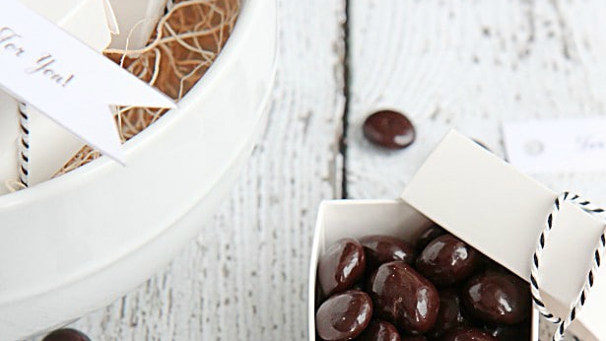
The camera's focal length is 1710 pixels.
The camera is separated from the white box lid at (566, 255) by 40 cm.
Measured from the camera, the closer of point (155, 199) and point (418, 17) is point (155, 199).
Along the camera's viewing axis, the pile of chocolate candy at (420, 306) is 40 cm out.
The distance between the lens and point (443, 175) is 41 cm.
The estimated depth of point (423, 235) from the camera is 42 cm.
